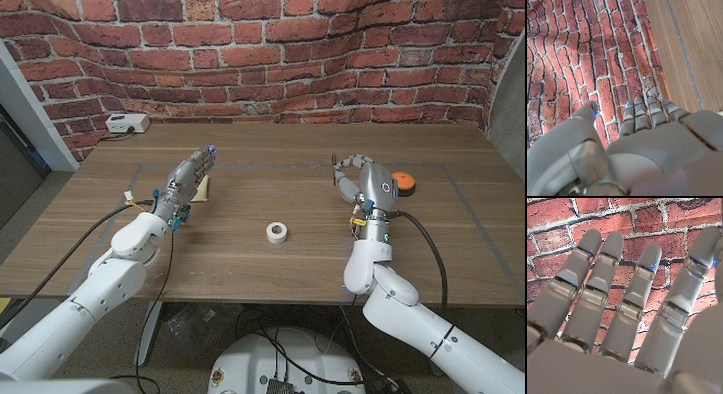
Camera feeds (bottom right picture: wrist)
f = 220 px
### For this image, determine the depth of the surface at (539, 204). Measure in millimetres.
619

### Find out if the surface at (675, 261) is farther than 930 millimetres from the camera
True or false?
false

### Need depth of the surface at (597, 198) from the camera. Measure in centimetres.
61.2

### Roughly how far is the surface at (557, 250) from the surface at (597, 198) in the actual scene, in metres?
0.186

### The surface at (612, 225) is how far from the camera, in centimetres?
64.1

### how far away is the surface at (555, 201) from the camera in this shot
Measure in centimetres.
61.3

